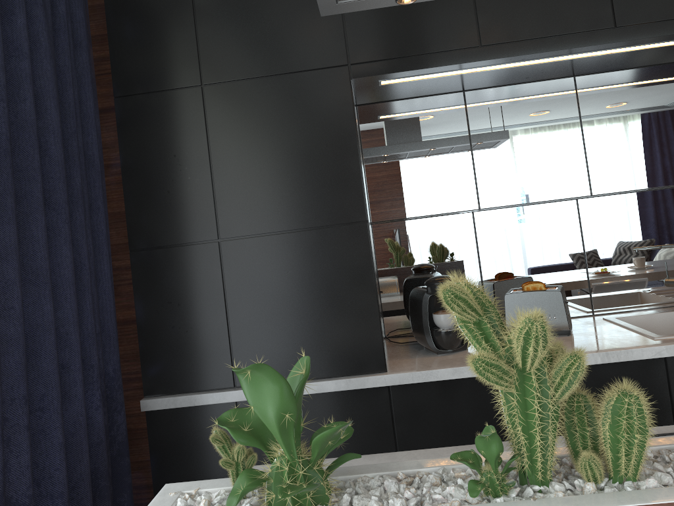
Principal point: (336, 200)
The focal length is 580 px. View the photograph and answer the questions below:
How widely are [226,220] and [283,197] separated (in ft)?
0.78

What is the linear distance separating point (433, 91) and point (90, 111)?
4.66ft

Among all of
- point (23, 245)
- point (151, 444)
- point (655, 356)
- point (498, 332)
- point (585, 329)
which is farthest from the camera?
point (585, 329)

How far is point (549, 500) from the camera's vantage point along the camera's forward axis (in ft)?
2.16

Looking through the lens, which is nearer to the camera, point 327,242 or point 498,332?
point 498,332

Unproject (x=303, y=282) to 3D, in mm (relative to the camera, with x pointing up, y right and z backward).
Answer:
(-305, -127, -2186)

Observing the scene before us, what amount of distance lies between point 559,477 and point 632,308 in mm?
2328

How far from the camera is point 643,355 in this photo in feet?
6.76

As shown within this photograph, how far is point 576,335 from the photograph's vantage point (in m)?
2.38

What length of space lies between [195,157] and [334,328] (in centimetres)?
84

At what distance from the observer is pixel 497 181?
2.63 m

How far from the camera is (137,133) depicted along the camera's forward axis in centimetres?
226

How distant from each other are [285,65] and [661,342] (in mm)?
1722

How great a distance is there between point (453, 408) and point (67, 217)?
1491 millimetres

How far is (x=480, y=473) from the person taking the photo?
70 centimetres

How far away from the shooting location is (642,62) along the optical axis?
8.30ft

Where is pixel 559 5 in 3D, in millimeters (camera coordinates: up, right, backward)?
(728, 831, -2169)

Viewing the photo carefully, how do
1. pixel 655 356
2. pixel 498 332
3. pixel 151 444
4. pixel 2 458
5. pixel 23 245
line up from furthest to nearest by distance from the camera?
pixel 151 444, pixel 655 356, pixel 23 245, pixel 2 458, pixel 498 332

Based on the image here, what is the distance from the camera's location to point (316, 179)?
2.20 m

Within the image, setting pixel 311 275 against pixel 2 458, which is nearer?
pixel 2 458

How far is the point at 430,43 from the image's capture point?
7.21 ft

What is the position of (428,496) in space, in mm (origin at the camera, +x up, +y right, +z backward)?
(-356, 111, -701)
